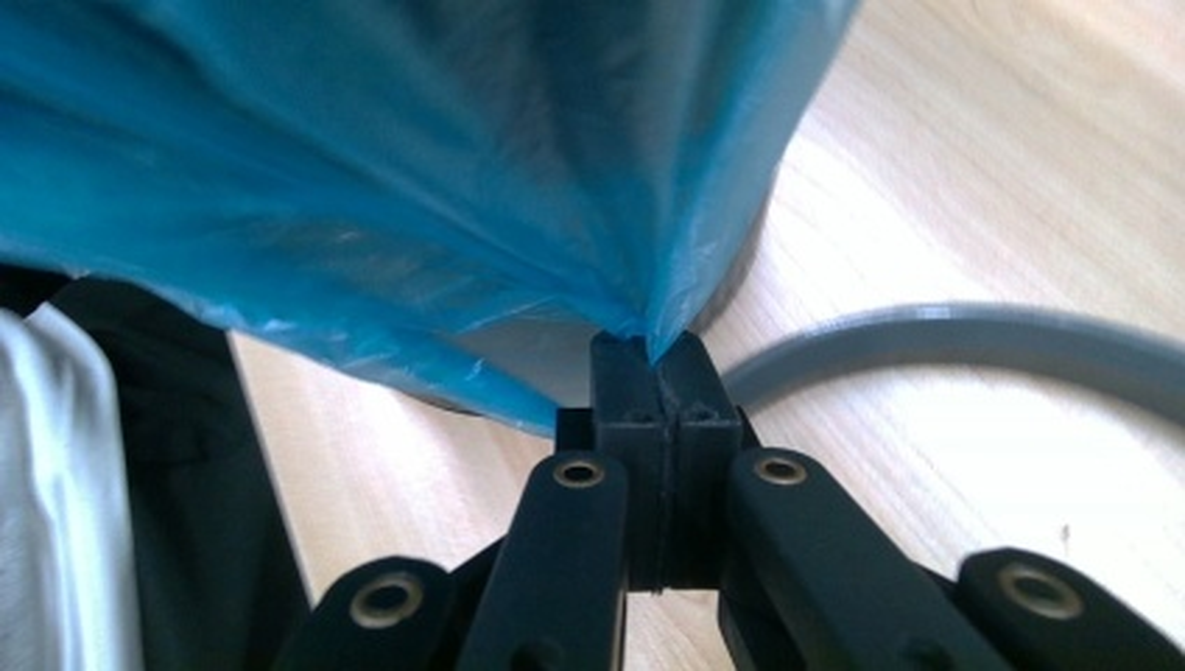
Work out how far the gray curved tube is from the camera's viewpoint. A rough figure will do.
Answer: about 18 centimeters
